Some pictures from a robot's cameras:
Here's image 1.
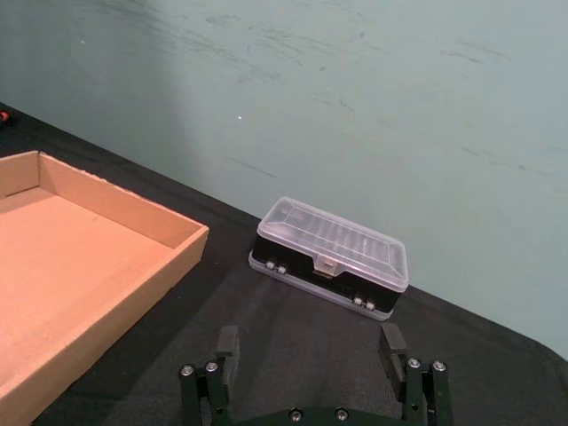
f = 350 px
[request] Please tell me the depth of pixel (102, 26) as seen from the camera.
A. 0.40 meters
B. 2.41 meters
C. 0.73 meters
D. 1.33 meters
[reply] C
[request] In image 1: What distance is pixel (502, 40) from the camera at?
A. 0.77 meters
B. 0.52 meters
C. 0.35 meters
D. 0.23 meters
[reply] B
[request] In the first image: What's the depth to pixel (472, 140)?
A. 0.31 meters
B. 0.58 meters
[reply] B
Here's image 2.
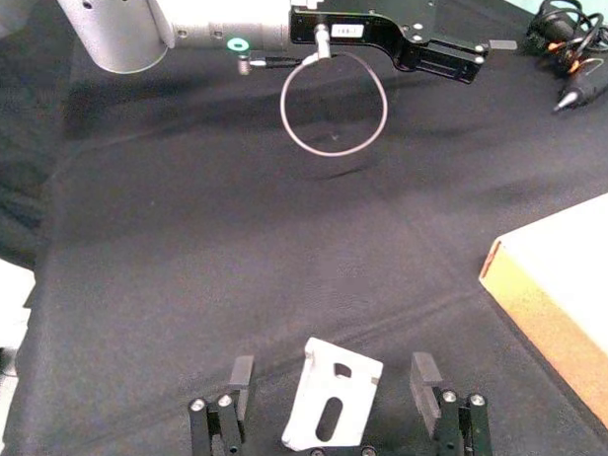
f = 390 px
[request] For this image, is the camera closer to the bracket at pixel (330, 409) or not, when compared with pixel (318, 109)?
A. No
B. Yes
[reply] B
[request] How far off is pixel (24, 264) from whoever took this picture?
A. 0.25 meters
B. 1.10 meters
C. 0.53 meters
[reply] B
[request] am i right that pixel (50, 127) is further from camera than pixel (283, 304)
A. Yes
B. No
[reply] A
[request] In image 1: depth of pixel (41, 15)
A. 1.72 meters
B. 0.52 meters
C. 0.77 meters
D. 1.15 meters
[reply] C
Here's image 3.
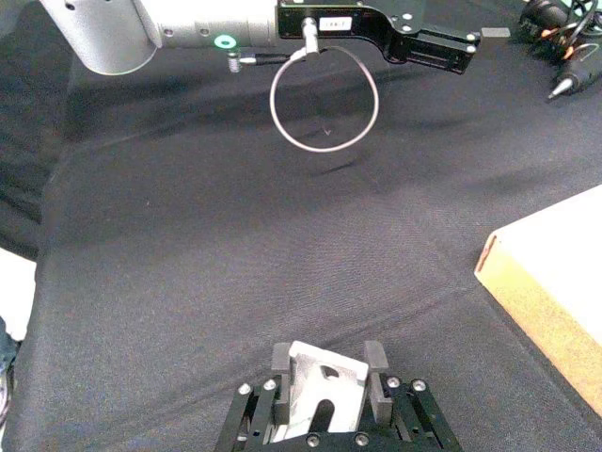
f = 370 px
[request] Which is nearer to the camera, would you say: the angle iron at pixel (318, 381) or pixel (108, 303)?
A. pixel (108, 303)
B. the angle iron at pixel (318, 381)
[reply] B
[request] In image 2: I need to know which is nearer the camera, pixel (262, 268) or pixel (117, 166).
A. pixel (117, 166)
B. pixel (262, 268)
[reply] B
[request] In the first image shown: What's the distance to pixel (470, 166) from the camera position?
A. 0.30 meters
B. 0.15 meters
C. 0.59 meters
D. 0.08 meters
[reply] C
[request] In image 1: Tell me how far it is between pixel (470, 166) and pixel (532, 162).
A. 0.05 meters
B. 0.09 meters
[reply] B
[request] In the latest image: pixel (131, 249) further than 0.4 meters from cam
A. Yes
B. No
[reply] B
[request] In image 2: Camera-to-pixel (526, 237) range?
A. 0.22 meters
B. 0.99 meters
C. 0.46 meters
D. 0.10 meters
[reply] A
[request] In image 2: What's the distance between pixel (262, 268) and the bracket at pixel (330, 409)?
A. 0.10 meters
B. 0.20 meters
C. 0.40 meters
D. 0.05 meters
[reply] A
